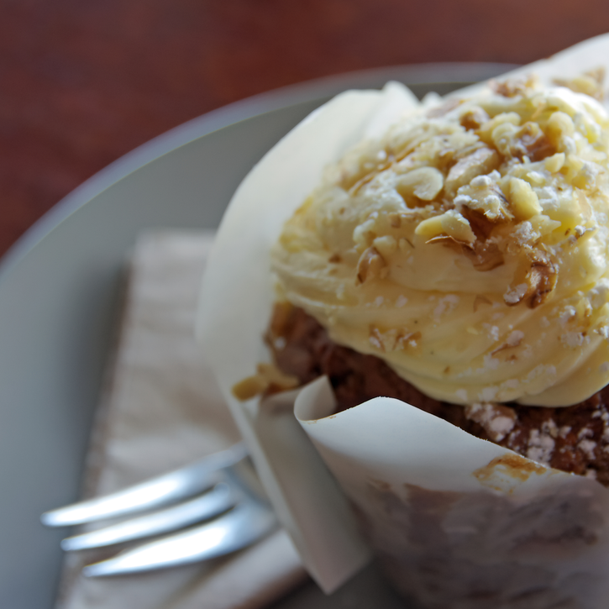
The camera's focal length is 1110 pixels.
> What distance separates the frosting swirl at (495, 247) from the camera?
The z-distance from the camera to the frosting swirl at (495, 247) is 14.0 centimetres.
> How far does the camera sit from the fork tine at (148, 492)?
The fork tine at (148, 492) appears at a camera distance of 18.9 centimetres.
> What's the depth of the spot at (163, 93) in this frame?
The distance from the camera to the spot at (163, 93) is 25.5 centimetres.
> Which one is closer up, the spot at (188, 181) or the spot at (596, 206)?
From the camera's viewpoint, the closer of the spot at (188, 181) and the spot at (596, 206) is the spot at (596, 206).
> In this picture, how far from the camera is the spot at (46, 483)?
From where the picture was taken, the spot at (46, 483) is about 19.2 centimetres away.
